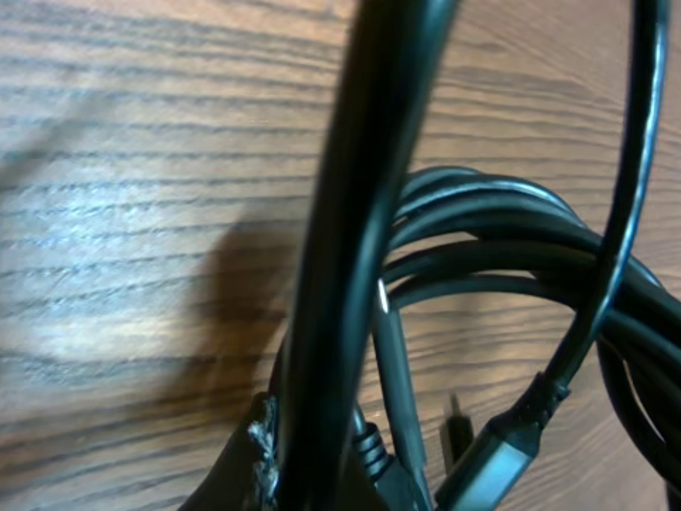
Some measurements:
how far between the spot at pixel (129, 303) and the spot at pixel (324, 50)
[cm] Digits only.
10.7
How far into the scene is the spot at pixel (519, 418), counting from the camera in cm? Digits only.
14.0
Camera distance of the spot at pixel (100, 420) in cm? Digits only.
10.4
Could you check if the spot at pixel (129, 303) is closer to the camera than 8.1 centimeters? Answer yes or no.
no
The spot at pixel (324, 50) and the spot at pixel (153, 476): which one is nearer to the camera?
spot at pixel (153, 476)
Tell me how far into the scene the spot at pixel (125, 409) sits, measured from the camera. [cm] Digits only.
10.8
